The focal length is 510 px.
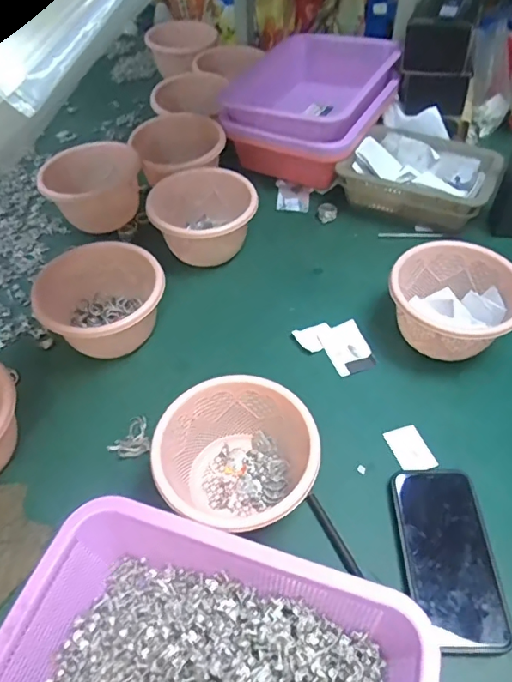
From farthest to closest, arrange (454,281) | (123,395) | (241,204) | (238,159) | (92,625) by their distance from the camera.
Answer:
(238,159), (241,204), (454,281), (123,395), (92,625)

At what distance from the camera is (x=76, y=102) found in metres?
1.009

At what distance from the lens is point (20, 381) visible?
604mm

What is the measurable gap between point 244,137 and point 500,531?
2.111 ft

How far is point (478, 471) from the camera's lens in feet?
1.698

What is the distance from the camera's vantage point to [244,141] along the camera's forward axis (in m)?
0.802

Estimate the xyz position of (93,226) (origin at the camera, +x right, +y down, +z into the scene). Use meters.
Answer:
(-0.242, -0.170, 0.750)

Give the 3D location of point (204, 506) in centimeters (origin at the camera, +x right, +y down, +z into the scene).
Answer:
(-5.1, 16.4, 49.9)

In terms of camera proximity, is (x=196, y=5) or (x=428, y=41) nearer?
(x=428, y=41)

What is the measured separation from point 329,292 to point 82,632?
47.6cm

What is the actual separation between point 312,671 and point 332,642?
0.105 feet

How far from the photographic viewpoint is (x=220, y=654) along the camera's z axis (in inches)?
14.18

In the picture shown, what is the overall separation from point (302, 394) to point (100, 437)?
23.1 centimetres

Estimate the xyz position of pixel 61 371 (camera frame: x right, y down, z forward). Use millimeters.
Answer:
(-235, 37, 609)

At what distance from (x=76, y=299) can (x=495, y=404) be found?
1.733 ft

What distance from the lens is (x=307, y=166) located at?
2.585 ft

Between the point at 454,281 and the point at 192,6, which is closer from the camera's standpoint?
the point at 454,281

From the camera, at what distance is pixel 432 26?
2.510ft

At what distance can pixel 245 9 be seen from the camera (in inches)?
37.81

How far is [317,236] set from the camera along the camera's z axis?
0.764 m

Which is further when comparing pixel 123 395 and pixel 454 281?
pixel 454 281

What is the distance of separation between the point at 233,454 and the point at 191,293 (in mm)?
248

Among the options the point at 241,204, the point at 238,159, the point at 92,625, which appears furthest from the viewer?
the point at 238,159
